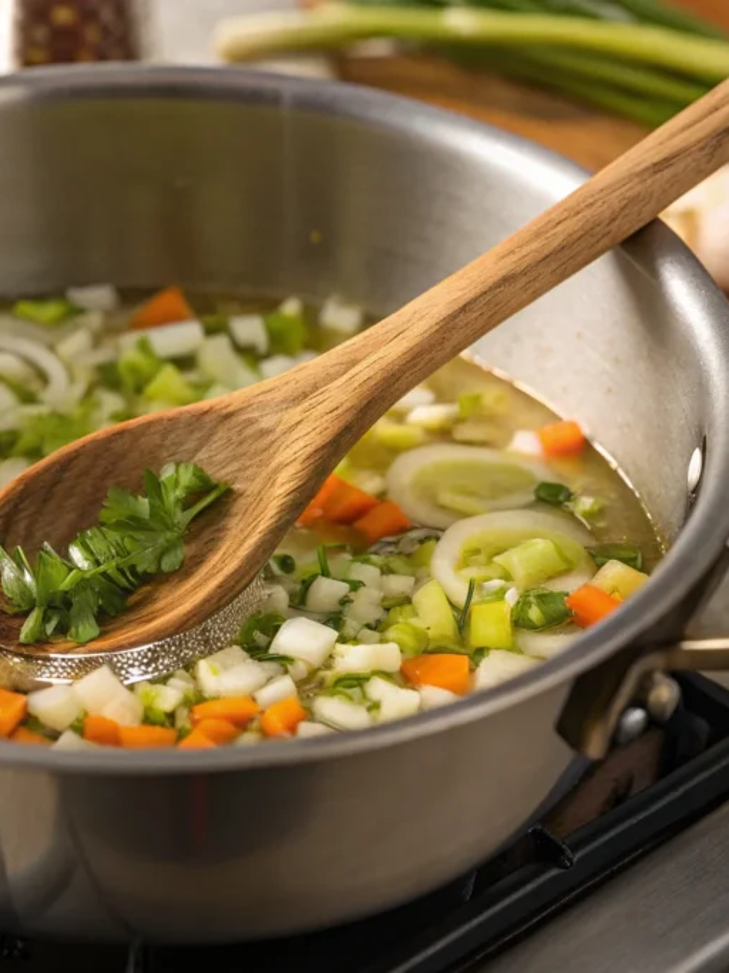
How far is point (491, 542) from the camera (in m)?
0.708
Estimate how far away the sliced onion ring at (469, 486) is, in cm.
73.5
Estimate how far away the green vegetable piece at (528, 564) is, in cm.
69.7
